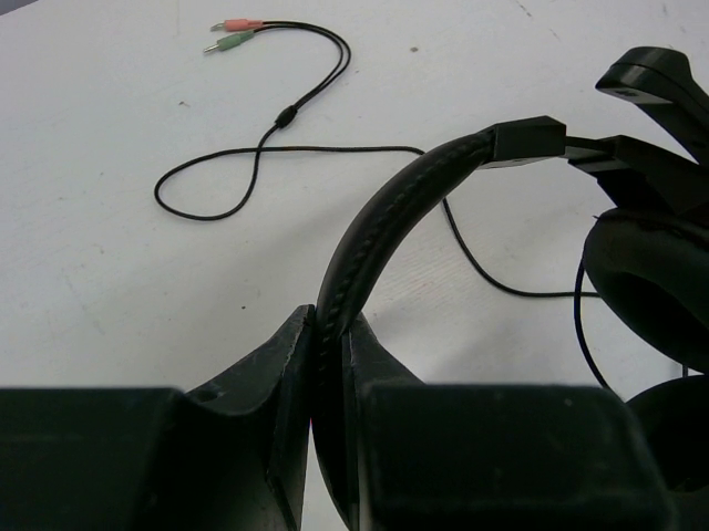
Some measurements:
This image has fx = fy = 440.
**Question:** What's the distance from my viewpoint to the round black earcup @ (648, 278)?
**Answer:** About 5.6 inches

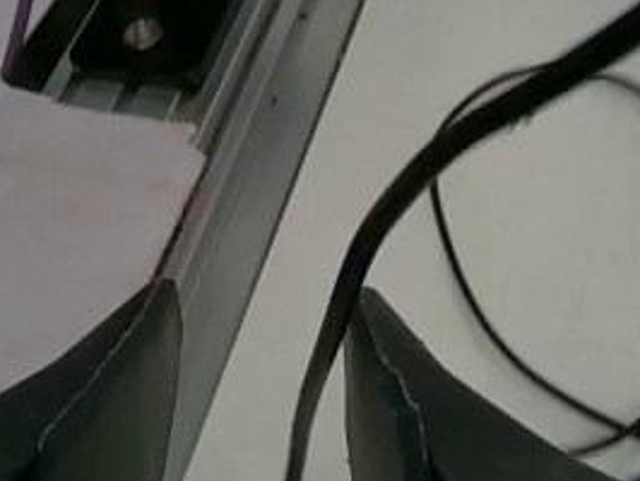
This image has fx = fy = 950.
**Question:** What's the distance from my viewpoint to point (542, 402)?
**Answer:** About 13.1 inches

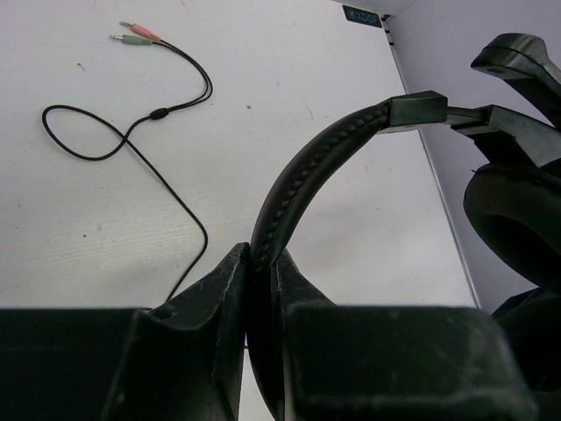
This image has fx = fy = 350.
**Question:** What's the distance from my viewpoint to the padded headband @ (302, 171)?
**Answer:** About 4.8 inches

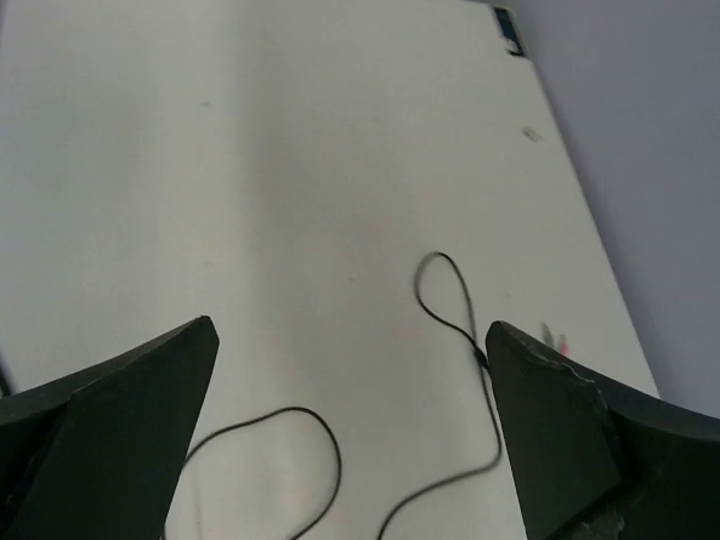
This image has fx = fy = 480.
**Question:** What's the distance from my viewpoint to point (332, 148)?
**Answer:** About 22.4 inches

